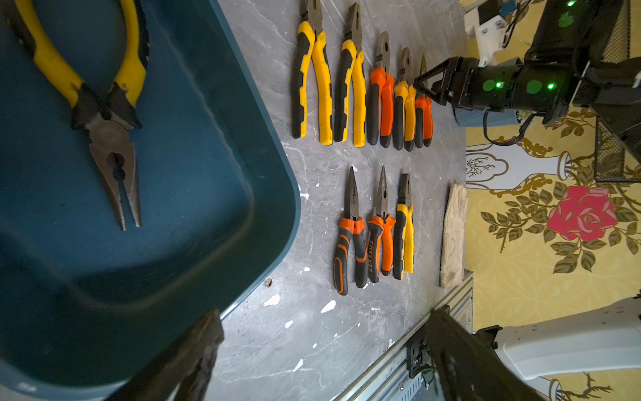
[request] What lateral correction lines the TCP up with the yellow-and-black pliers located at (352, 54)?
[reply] 40 mm right or so.
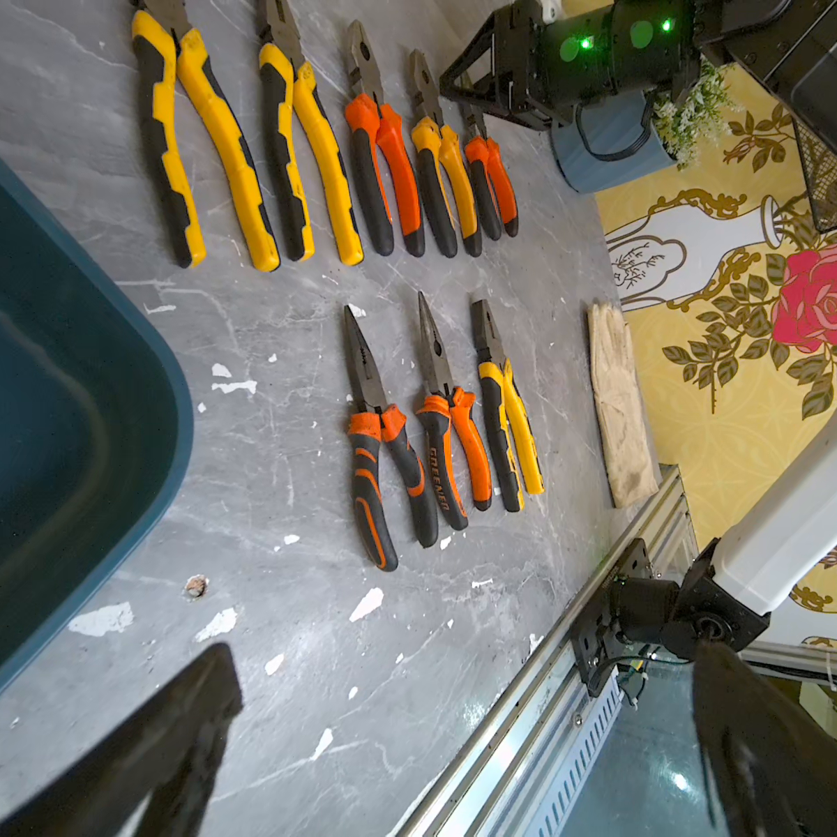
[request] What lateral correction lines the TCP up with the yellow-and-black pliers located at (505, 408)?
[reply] 41 mm right or so.
